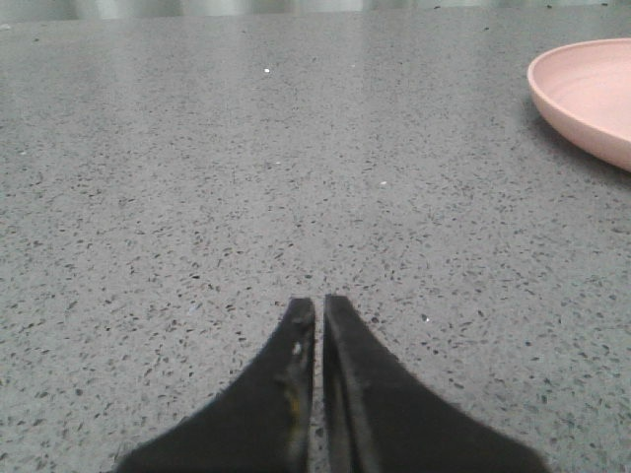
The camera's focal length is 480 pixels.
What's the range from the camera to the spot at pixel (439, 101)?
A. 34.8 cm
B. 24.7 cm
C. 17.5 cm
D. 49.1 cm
A. 34.8 cm

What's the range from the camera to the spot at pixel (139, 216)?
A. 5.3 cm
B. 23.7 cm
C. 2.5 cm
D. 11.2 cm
B. 23.7 cm

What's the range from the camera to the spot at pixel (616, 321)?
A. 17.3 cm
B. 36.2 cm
A. 17.3 cm

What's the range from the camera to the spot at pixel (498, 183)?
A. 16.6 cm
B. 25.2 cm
B. 25.2 cm

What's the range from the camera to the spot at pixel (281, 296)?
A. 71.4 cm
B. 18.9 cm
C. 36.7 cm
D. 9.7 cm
B. 18.9 cm

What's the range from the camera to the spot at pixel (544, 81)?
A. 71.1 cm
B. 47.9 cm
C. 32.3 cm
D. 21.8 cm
C. 32.3 cm

